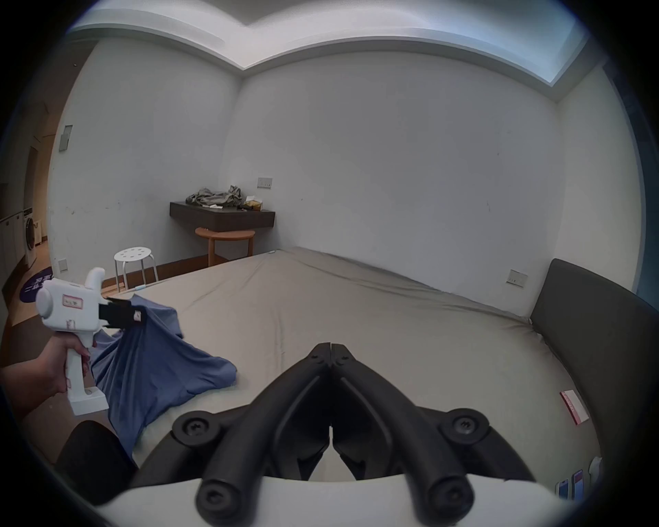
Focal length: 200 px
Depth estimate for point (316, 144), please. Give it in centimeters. 136.8 cm
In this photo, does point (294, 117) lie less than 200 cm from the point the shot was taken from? yes
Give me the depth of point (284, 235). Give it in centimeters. 167.1 cm
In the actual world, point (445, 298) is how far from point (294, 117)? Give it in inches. 72.7 in
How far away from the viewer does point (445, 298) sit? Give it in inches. 42.6 in
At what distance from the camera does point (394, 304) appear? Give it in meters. 0.904 m
